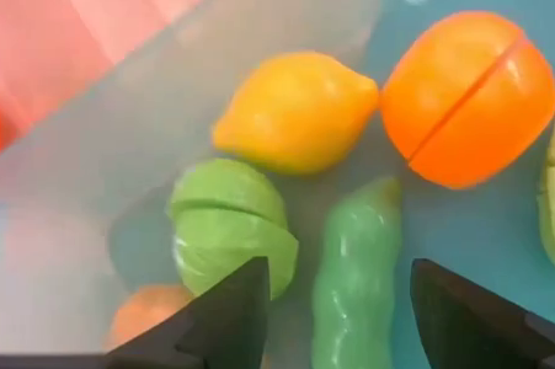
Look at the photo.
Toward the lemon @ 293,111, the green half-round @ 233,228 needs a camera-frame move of 20 millimetres to the right, 39 millimetres up and 4 millimetres forward.
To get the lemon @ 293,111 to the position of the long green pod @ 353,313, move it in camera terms 20 millimetres to the right, 68 millimetres down and 2 millimetres back.
